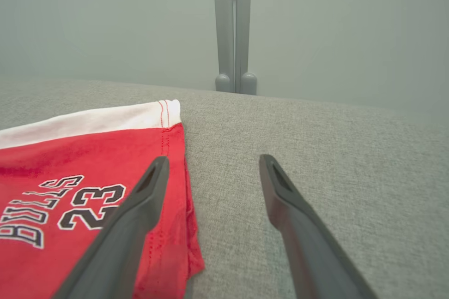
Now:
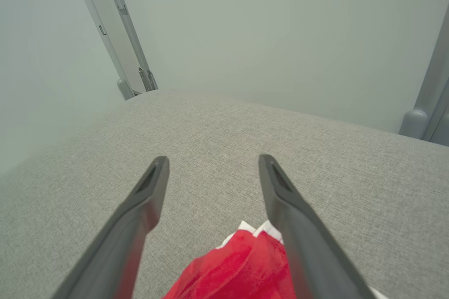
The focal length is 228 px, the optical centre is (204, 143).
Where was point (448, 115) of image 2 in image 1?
[243, 75]
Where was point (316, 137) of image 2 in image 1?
[84, 94]
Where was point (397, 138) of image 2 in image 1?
[153, 86]
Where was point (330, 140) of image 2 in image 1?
[94, 94]
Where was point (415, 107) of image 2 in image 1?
[220, 72]
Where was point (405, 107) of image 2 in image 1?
[212, 73]
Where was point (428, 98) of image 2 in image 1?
[226, 64]
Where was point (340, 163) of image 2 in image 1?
[87, 110]
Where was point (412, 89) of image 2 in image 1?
[213, 57]
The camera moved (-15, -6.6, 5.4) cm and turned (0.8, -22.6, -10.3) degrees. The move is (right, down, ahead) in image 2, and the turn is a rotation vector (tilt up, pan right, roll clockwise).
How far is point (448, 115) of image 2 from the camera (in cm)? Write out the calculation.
Same point in image 1: (243, 75)
Lens distortion: too large to triangulate
Estimated depth ≈ 43.2 cm
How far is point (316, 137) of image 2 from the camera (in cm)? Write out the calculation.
Same point in image 1: (84, 94)
Lens distortion: small
With the camera's turn undone = (84, 94) rotated by (-0.8, 22.6, 10.3) degrees = (192, 91)
Disparity in x = 192 - 316 = -124 px
Pixels from centre = 192 - 204 = -12 px
Depth = (focal length × move right - pixels from centre × move ahead) / disparity = (228 × (-15) - (-12) × 5.4) / (-124) = (-3420 - (-64.8)) / (-124) = -3355.2 / (-124) = 27.1 cm
